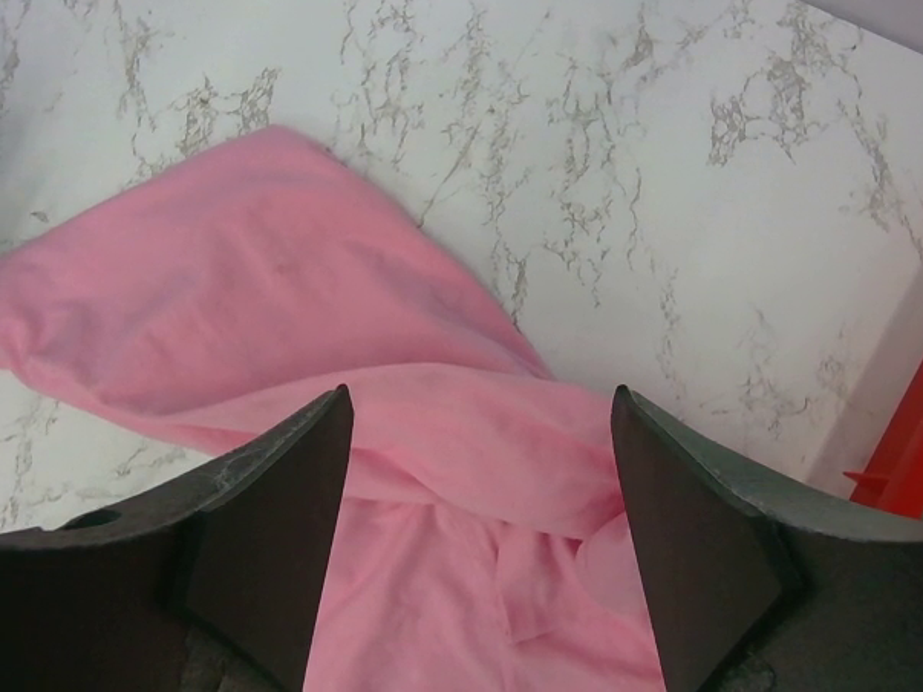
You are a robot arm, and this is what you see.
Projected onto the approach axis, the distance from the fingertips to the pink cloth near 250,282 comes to 0.18 meters.
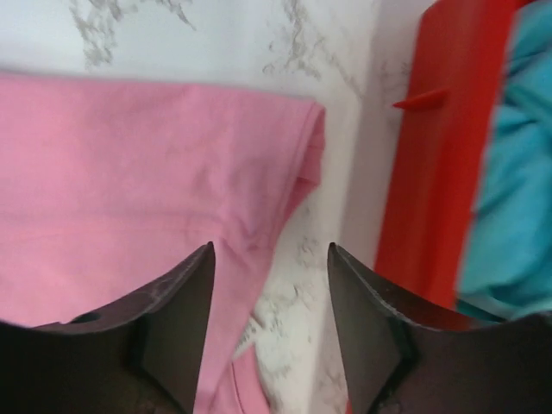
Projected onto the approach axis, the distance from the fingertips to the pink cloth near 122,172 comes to 0.05 meters.
